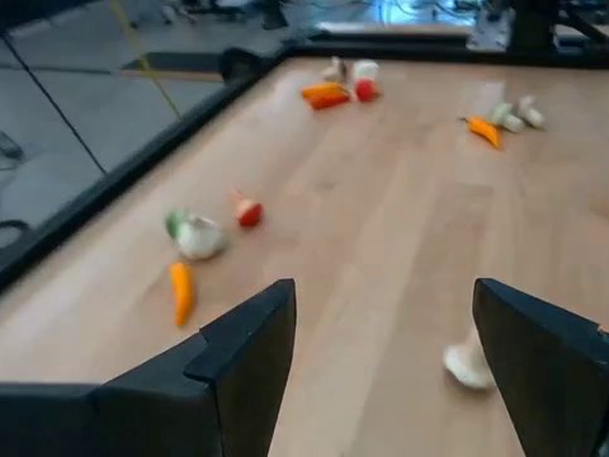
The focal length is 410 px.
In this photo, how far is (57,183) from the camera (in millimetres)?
2219

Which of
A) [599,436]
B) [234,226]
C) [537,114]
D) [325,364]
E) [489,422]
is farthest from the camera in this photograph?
[537,114]

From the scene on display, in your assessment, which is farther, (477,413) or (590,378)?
(477,413)

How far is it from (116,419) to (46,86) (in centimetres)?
402.6

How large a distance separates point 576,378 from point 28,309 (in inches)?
14.68

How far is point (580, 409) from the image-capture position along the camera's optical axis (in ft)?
0.198

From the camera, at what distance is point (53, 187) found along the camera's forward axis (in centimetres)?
220.3

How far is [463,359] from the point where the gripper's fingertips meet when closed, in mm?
139

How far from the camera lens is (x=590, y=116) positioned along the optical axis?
1.353ft

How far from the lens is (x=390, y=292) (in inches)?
11.18

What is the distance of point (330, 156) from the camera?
43.2cm

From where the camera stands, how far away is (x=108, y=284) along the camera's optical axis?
0.339 meters

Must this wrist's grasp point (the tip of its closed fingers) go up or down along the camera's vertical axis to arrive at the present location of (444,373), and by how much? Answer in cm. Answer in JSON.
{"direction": "down", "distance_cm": 6.5}

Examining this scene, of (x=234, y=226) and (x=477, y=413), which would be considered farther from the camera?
(x=234, y=226)

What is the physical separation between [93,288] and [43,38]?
5282 mm

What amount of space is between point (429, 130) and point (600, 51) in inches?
10.52

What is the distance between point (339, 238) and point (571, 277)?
17.2 cm

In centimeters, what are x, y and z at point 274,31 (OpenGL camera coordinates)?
(-25.6, 174.2, -368.3)

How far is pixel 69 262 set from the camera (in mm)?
370

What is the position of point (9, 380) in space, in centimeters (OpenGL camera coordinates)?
(-19.1, -9.9, -28.6)

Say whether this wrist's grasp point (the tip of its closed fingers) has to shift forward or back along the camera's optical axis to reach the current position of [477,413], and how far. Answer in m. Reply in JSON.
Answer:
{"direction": "forward", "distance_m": 0.104}

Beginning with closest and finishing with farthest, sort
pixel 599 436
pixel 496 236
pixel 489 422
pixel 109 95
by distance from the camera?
1. pixel 599 436
2. pixel 489 422
3. pixel 496 236
4. pixel 109 95

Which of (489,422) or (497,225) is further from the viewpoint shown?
(497,225)

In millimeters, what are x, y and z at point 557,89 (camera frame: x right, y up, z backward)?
(305, 168, -467)

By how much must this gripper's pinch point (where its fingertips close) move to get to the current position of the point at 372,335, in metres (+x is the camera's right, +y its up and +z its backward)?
(0.022, -0.049, -0.153)

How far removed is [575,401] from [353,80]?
560 mm

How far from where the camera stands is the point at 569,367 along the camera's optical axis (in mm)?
63
